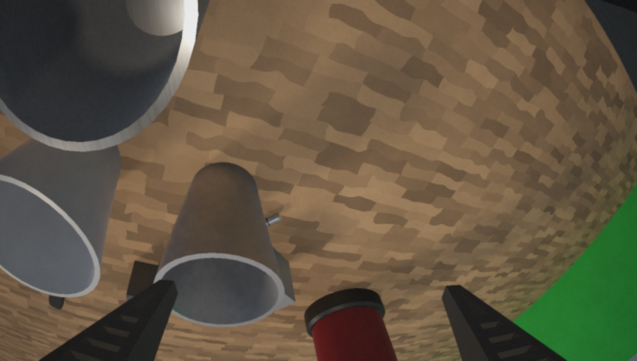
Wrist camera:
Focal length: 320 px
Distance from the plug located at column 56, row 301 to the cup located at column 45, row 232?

6.6 in.

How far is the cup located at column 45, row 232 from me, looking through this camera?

5.7 in.

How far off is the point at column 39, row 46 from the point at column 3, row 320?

19.1 in.

